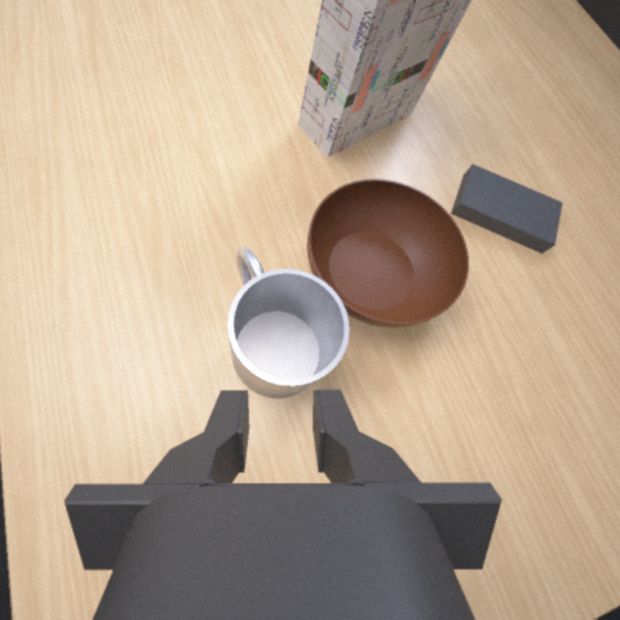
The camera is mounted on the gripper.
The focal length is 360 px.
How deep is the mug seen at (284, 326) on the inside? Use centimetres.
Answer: 8 cm
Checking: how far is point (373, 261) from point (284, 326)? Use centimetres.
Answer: 12 cm
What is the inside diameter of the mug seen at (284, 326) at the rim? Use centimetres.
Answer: 8 cm
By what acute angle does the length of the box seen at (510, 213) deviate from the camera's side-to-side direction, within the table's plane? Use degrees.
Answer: 23 deg
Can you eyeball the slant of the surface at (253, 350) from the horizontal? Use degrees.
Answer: 0 deg
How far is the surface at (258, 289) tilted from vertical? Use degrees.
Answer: 1 deg
